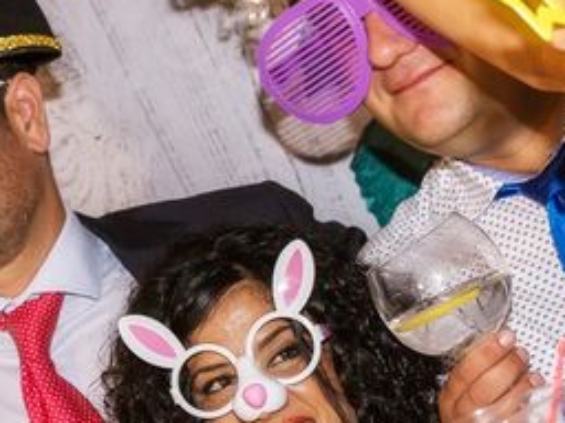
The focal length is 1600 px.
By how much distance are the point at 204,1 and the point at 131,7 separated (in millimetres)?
144

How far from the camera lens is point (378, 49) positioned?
2.39 m

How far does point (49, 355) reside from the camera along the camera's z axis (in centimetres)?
282

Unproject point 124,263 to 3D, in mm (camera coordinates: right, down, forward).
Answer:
(-278, 92, 2828)

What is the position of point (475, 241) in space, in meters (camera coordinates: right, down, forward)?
(0.27, 0.04, 2.21)

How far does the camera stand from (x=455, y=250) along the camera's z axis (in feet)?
7.25

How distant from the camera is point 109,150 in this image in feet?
10.1

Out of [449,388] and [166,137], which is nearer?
[449,388]

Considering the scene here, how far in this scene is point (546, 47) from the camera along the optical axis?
74.2 inches

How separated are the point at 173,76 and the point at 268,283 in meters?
0.66

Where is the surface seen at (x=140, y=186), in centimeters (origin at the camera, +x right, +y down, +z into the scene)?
(-27, -5, 309)

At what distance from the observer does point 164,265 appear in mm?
2583

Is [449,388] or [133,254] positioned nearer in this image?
[449,388]

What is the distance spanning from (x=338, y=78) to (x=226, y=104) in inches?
22.2

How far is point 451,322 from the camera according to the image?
2.24 meters

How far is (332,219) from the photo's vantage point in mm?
2961

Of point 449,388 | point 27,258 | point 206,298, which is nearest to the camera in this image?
point 449,388

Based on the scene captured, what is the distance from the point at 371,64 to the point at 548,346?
0.51 metres

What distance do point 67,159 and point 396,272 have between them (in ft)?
3.50

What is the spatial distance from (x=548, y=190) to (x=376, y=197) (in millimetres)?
614

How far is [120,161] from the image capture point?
3.09 meters

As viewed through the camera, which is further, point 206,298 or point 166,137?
point 166,137

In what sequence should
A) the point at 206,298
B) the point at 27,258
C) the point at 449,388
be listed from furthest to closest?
the point at 27,258, the point at 206,298, the point at 449,388
